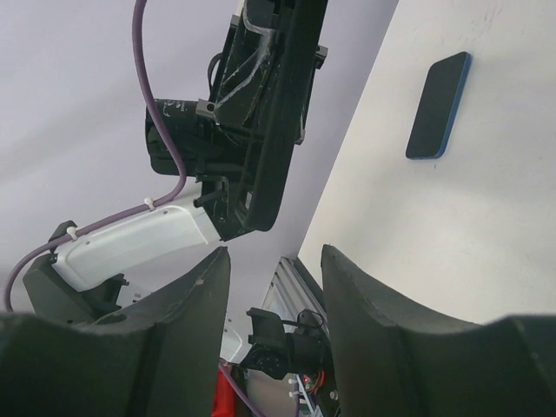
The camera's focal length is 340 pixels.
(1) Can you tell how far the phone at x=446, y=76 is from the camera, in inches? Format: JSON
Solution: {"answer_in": 18.2}
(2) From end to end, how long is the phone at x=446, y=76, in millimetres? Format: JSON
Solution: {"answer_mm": 147}
